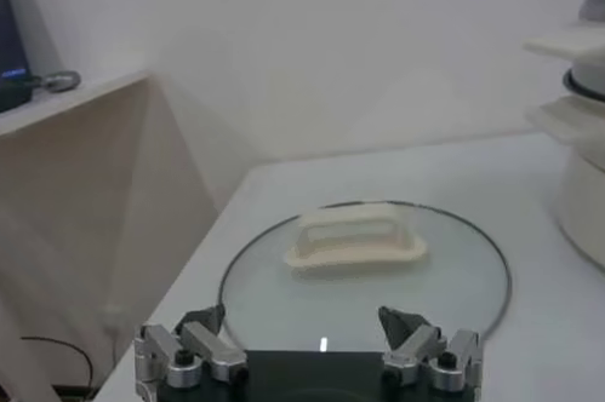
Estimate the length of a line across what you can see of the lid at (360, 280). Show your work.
Physical size ≈ 28.1 cm
Edge pixels: (222, 301), (504, 259)
Size in pixels = √((504 - 222)² + (301 - 259)²) = 285 px
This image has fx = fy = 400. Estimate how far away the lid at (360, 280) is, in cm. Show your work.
Depth = focal length · physical size / size in pixels = 400 · 28.1 / 285 = 39.4 cm
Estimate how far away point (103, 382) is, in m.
1.195
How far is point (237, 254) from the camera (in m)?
0.480
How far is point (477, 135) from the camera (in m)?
0.651
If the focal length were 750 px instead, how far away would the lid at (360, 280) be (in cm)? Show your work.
Depth = focal length · physical size / size in pixels = 750 · 28.1 / 285 = 73.9 cm
